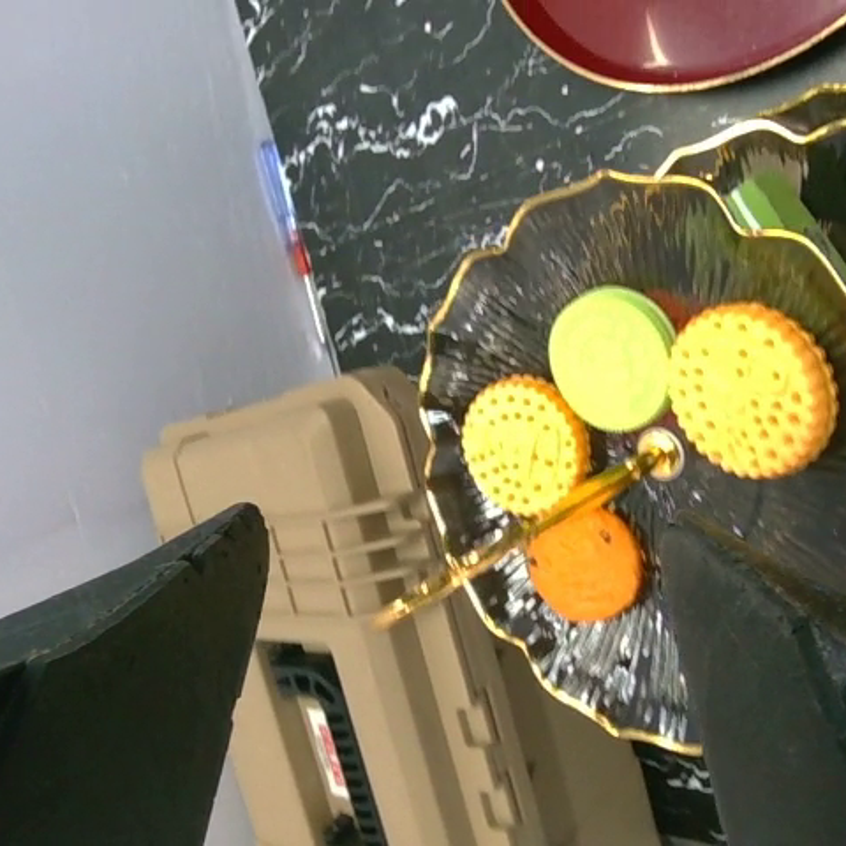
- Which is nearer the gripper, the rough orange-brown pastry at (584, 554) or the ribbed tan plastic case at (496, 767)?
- The rough orange-brown pastry
